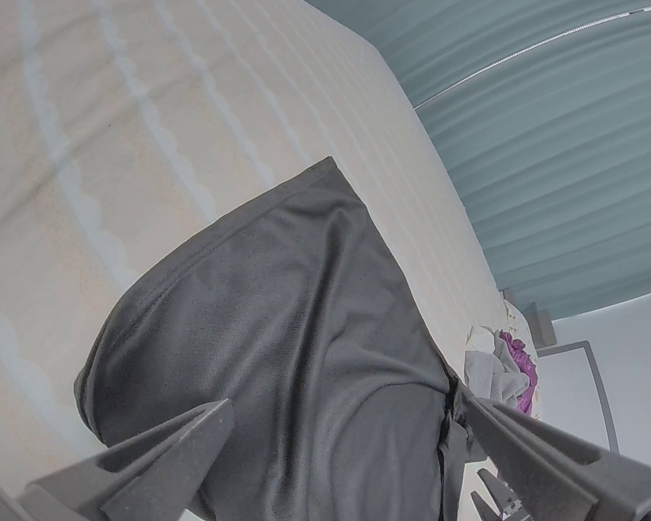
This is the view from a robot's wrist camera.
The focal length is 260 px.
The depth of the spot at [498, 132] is 117.0cm.
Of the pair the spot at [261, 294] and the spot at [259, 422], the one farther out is the spot at [261, 294].
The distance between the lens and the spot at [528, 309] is 151.0cm.
